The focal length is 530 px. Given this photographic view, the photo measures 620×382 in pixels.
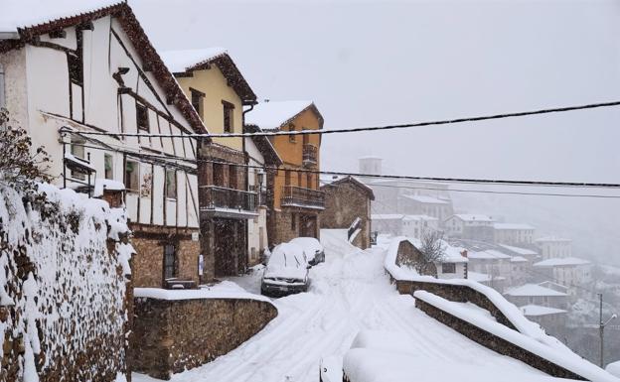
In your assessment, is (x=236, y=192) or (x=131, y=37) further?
(x=236, y=192)

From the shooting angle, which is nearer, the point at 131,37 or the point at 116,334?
the point at 116,334

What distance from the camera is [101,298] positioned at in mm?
8109

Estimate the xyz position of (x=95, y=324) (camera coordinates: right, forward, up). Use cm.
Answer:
(-318, 781, -199)

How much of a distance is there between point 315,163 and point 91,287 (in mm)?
27900

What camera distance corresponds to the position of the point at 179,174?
701 inches

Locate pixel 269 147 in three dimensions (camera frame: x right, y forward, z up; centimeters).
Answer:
(-207, 2700, 224)

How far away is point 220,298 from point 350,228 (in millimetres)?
25407

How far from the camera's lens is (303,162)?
33.9m

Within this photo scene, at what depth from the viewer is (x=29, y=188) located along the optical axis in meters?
5.71

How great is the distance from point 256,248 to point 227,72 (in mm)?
9005

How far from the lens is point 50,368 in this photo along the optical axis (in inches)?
243

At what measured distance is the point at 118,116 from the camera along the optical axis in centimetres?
1477

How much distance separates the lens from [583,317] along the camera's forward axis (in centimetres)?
7362

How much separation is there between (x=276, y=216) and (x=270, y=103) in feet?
31.8

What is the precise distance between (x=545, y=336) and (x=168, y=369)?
28.6 feet

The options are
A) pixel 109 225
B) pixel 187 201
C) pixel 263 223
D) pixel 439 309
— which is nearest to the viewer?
pixel 109 225

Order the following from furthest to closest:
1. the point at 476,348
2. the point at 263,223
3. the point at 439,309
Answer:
the point at 263,223
the point at 439,309
the point at 476,348

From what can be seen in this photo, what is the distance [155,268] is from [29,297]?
11333mm

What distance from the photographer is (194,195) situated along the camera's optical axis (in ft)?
61.4

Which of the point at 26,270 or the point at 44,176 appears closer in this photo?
the point at 26,270

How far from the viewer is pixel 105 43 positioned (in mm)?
14281

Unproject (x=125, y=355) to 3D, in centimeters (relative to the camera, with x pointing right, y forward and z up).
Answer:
(-318, 907, -285)
